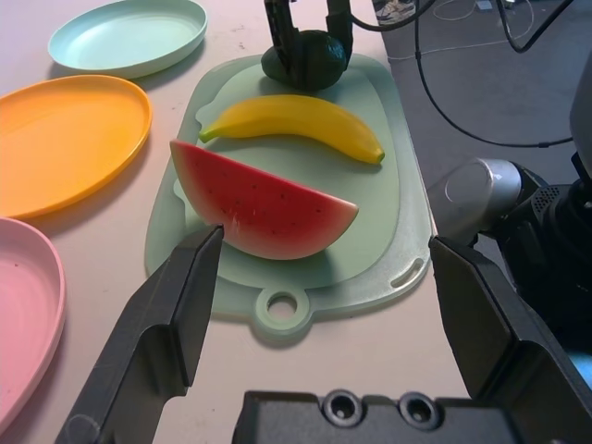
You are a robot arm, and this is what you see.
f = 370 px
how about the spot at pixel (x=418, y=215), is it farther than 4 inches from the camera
yes
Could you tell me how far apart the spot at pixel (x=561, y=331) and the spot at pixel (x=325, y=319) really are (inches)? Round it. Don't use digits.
nine inches
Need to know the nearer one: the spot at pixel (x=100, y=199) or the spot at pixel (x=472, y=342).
the spot at pixel (x=472, y=342)
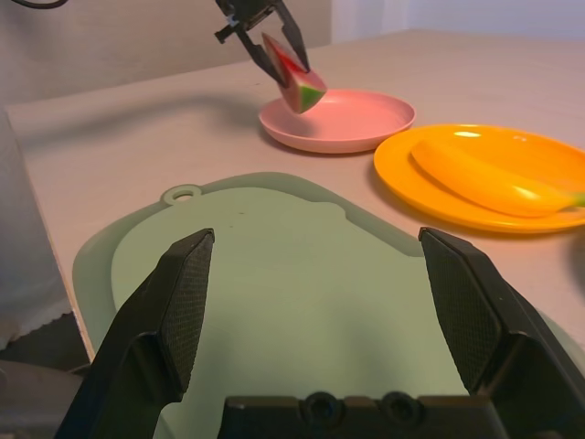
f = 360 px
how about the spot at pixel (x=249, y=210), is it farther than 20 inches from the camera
no
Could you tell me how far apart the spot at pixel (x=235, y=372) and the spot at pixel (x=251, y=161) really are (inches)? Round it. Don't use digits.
ten inches
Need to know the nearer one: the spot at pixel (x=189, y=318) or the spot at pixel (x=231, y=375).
the spot at pixel (x=189, y=318)
